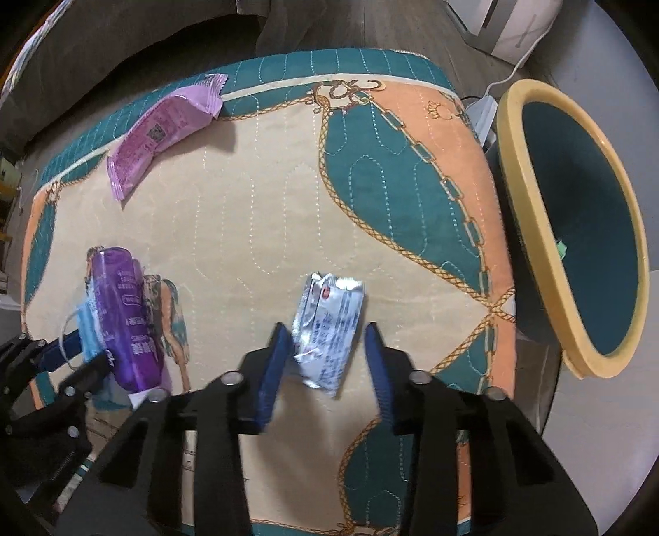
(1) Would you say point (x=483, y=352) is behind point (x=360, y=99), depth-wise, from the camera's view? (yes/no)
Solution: No.
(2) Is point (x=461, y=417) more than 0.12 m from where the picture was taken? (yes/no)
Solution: No.
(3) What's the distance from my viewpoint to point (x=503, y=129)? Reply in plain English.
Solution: It's roughly 0.106 m from the lens.
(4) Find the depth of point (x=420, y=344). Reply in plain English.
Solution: I'd say 0.116 m.
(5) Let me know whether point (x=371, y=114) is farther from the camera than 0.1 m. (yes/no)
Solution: Yes.
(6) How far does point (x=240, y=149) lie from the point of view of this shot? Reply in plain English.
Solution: Point (x=240, y=149) sits about 0.142 m away.
